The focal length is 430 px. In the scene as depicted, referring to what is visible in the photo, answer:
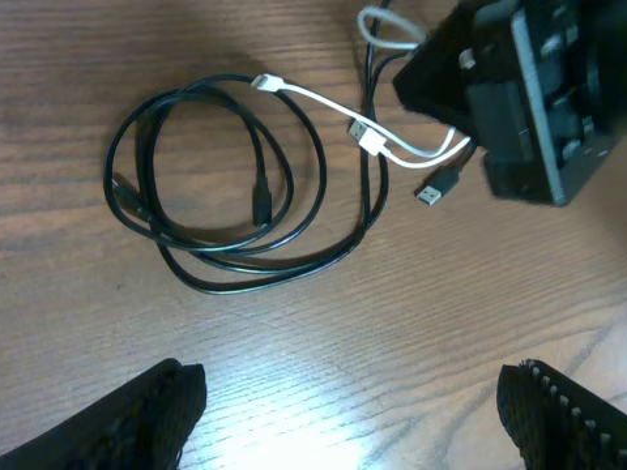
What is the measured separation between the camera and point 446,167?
0.312 meters

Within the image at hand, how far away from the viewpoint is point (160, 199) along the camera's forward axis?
0.265 meters

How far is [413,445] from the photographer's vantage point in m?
0.291

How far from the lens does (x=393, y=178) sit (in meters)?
0.303

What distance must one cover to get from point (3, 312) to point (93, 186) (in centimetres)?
8.2

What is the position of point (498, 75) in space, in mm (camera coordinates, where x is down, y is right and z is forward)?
(-46, 53, 117)

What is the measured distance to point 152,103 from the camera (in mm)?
264

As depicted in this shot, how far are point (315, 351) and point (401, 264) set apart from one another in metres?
0.085

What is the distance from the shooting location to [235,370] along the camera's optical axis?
0.880ft

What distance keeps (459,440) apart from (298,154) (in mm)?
235

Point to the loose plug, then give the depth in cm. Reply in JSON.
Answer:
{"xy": [431, 193], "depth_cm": 30.2}

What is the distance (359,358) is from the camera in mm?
287

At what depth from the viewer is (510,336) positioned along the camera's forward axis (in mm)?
316

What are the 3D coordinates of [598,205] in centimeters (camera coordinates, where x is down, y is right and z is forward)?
(-2.6, 25.0, 34.7)

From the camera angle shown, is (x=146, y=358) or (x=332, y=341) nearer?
(x=146, y=358)

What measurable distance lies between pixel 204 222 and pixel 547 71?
0.209 meters

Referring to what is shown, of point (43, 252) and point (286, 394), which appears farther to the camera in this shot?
point (286, 394)

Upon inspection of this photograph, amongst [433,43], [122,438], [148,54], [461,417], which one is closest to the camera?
[122,438]
